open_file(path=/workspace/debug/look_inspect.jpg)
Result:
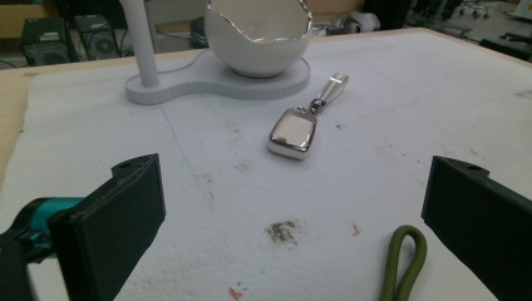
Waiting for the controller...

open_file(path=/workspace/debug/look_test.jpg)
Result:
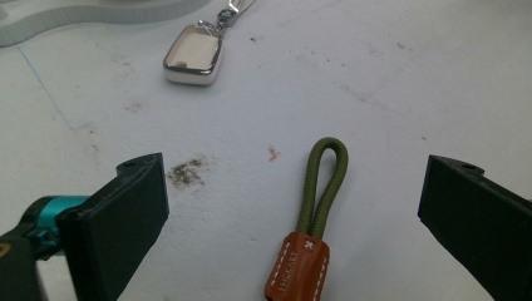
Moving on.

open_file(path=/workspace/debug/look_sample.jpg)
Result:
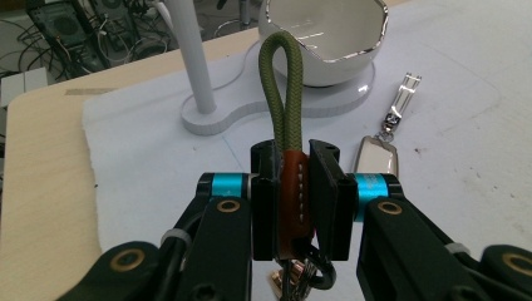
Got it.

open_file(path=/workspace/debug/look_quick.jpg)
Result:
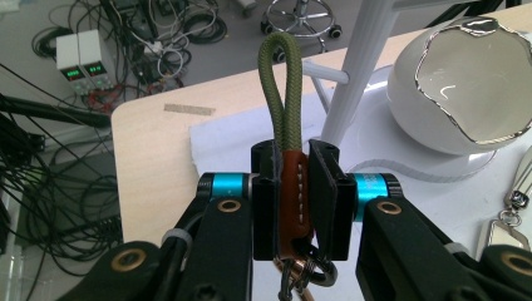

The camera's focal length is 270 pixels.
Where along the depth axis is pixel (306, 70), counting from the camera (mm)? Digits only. 159
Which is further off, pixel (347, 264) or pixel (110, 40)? pixel (110, 40)
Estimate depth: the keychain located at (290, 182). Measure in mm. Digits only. 98
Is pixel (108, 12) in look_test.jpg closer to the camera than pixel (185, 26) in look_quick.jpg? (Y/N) Y
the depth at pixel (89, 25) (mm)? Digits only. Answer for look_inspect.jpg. 1447
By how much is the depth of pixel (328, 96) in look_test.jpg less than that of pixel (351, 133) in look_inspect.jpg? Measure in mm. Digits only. 84
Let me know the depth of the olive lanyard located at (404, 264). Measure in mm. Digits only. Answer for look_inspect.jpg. 185
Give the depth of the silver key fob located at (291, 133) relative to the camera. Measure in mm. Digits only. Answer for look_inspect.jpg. 265
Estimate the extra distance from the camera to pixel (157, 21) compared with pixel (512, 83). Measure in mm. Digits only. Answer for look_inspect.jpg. 1211
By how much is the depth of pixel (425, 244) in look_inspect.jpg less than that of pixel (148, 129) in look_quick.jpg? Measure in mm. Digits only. 159
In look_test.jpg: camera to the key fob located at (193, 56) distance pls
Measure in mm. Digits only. 215
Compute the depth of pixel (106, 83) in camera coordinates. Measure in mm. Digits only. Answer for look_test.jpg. 212
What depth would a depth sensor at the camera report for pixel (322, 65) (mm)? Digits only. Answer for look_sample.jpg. 263
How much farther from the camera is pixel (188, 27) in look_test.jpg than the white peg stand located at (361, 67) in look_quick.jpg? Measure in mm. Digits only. 69
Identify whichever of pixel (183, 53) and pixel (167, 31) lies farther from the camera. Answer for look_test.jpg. pixel (167, 31)
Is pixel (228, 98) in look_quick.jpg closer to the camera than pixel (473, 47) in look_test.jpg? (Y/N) N
